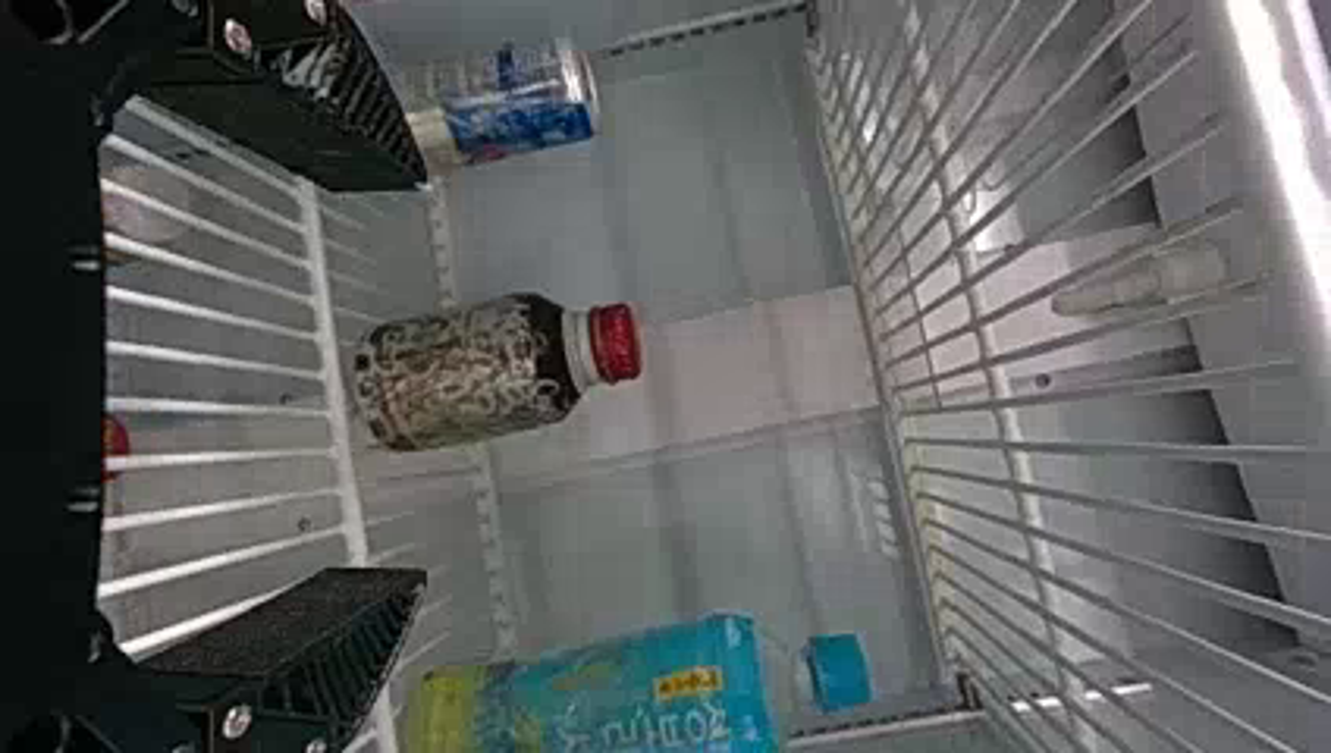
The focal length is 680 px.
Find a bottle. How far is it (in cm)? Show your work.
Location: (472, 371)
Edge pixels: (357, 399), (636, 335)
Size in the image = √((636 − 357)² + (399 − 335)²) = 286 px
True size ≈ 12.9 cm
Distance = focal length × true size / size in the image = 680 × 12.9 / 286 = 30.7 cm
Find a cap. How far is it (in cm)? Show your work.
Location: (616, 346)
Edge pixels: (611, 305), (619, 380)
Size in the image = √((619 − 611)² + (380 − 305)²) = 75 px
True size ≈ 3.5 cm
Distance = focal length × true size / size in the image = 680 × 3.5 / 75 = 31.7 cm
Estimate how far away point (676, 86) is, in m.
0.489
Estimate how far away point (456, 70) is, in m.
0.326
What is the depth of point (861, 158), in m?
0.414
